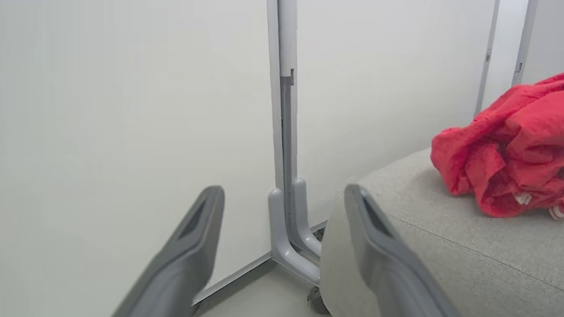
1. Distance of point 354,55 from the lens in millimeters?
approx. 797 mm
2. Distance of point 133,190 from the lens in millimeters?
approx. 522 mm
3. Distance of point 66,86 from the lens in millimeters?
approx. 429 mm
